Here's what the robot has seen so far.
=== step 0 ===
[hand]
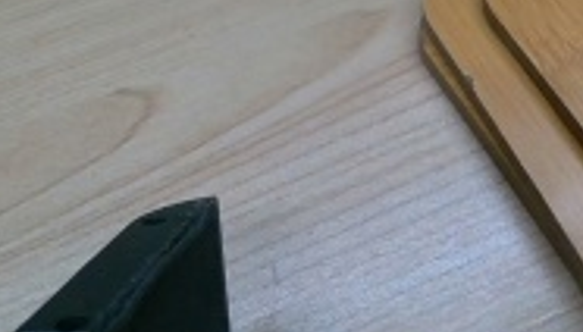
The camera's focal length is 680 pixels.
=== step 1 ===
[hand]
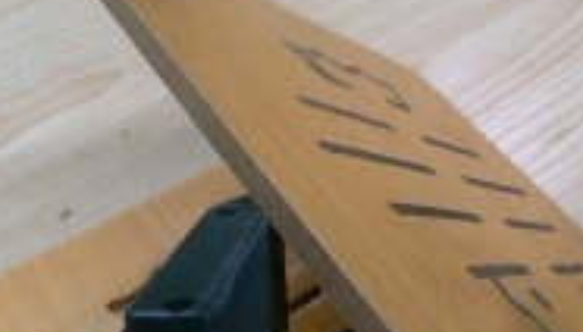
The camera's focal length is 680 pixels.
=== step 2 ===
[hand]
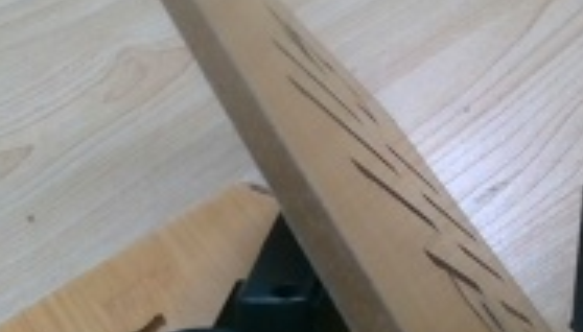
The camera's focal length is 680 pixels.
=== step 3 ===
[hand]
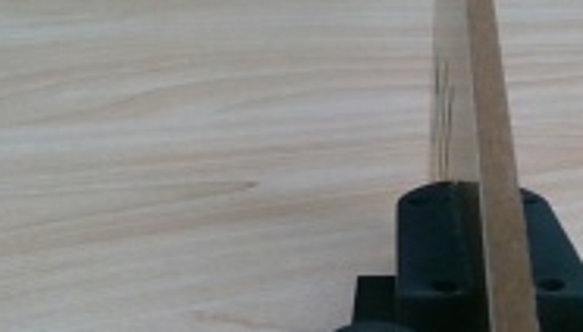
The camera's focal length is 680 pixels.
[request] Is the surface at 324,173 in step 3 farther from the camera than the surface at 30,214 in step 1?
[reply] yes
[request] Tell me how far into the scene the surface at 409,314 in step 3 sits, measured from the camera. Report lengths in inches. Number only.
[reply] 3
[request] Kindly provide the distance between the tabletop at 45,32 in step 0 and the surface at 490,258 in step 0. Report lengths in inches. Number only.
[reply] 4
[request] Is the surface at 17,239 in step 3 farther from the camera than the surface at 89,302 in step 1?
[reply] yes
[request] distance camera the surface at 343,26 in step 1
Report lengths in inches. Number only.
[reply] 10
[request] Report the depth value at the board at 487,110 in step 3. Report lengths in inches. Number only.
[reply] 3
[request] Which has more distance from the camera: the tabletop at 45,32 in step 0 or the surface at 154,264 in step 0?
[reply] tabletop at 45,32 in step 0
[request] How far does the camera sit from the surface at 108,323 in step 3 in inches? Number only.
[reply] 9
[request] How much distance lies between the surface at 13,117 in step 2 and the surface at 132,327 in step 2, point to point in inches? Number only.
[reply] 4
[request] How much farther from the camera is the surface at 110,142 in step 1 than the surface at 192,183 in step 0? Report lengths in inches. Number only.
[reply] 4
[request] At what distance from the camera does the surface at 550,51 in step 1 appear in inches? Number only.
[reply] 10
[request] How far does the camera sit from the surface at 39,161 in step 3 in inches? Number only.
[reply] 11
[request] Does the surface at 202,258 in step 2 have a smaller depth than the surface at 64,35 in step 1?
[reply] yes
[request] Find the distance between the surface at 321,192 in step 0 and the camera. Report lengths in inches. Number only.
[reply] 5
